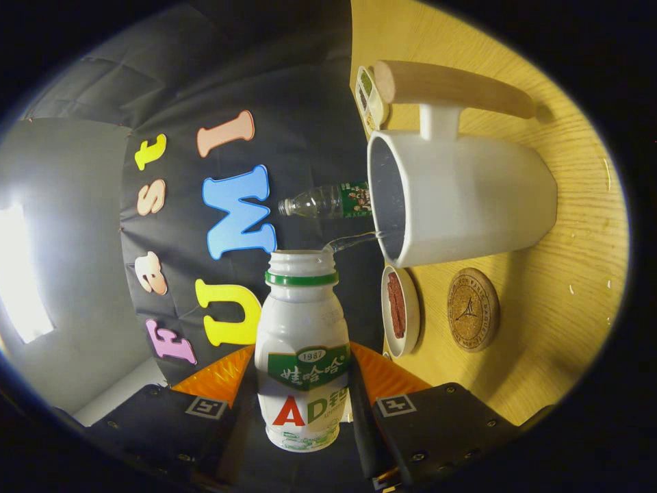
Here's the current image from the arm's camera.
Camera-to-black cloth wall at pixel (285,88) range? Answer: Around 0.679 meters.
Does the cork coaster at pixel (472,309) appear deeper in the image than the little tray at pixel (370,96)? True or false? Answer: False
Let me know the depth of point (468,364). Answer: Maybe 0.119 meters.
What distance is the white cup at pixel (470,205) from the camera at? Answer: 0.061 meters from the camera.
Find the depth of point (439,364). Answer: Roughly 0.171 meters.
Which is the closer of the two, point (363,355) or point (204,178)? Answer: I'd say point (363,355).
